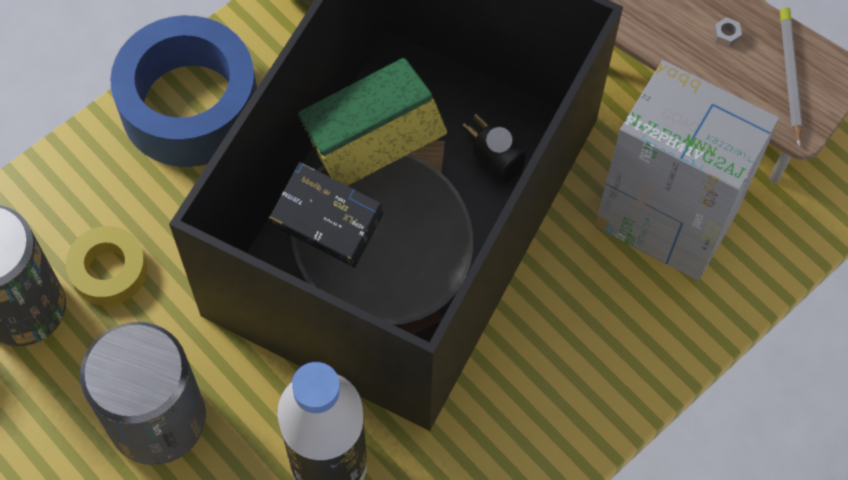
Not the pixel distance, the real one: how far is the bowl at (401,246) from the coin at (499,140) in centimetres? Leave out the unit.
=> 11.7
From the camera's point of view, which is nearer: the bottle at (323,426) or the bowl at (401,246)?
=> bottle
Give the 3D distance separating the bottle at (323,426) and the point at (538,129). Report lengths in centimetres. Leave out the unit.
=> 37.0
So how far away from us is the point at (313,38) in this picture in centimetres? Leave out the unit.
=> 111.2
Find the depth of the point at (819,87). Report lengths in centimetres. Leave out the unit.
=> 118.5
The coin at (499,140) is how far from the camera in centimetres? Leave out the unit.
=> 119.1
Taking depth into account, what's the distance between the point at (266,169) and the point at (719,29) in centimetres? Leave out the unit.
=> 37.3
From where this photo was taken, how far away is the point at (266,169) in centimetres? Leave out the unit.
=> 114.6
